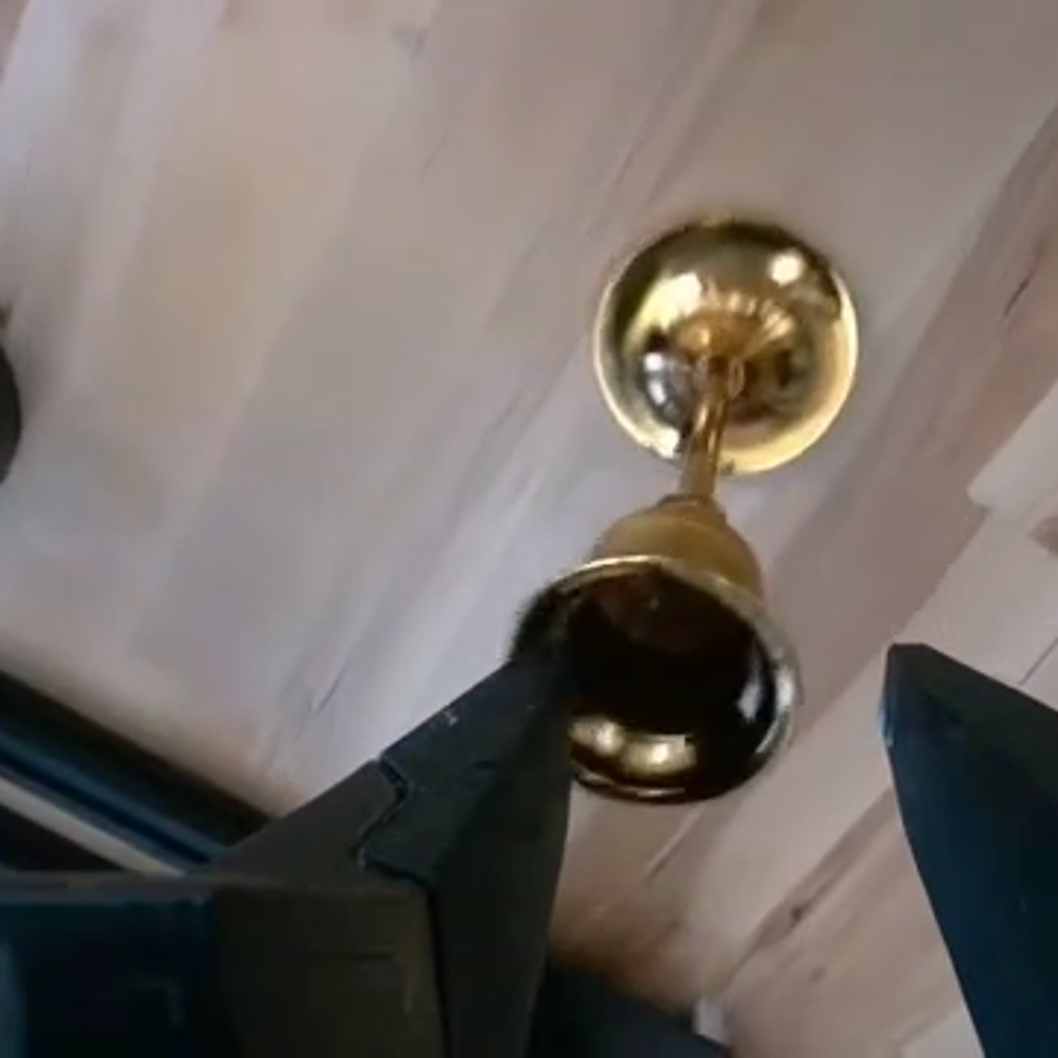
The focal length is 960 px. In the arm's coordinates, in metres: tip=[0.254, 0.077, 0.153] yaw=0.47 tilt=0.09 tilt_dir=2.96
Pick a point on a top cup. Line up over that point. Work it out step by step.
Top cup: pixel (653, 683)
Spot straight below the gripper: (731, 688)
Gap right in the picture ~ -0.009 m
Gap up in the picture ~ 0.000 m
Picture right, in the arm's axes = (cos(yaw), sin(yaw)) = (cos(0.47), sin(0.47)) = (0.892, 0.453)
Picture up, in the arm's axes = (-sin(yaw), cos(yaw)) = (-0.453, 0.892)
Move = gap right * picture right + gap up * picture up = -0.009 * (0.892, 0.453) + 0.000 * (-0.453, 0.892) = (-0.008, -0.004) m
Goal = tip + move = (0.254, 0.077) + (-0.008, -0.004) = (0.246, 0.073) m
Length of the move = sqrt((-0.008)**2 + (-0.004)**2) = 0.009 m
Lined up to begin with (within 0.02 m)? 0.009 < 0.02, so yes
